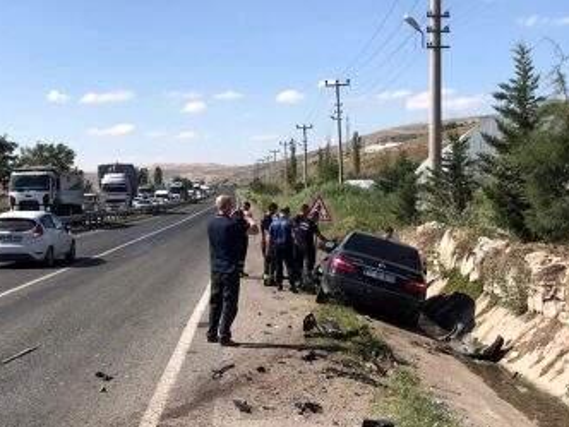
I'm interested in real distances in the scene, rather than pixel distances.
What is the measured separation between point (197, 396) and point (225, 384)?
1.67 ft

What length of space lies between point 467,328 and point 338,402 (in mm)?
10111

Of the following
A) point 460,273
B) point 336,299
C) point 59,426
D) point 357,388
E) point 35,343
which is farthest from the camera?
point 460,273

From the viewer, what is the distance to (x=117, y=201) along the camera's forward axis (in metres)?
66.1

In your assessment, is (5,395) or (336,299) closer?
(5,395)

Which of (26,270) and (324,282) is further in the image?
(26,270)

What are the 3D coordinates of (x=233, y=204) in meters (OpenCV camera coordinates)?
(-0.63, -0.10, 10.97)

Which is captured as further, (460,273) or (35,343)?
(460,273)

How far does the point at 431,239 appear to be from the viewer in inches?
1016

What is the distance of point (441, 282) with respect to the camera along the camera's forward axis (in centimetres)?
2177

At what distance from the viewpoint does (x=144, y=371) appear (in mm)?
9183

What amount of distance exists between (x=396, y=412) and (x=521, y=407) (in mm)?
4526

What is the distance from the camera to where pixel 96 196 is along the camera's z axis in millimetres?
61236

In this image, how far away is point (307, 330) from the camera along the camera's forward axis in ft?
37.5

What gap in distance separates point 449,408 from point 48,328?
6.11 metres

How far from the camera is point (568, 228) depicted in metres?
17.3

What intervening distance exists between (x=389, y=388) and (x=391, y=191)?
32.0 metres

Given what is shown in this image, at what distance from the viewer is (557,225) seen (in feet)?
56.2

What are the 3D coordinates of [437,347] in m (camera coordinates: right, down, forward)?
(2.70, 2.36, 15.20)

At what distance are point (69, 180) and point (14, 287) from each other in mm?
30087

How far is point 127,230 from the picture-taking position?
46411mm

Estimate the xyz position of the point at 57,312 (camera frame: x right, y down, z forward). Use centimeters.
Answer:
(-359, 158, 1389)

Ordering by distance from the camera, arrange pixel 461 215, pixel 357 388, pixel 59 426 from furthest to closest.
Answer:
pixel 461 215, pixel 357 388, pixel 59 426
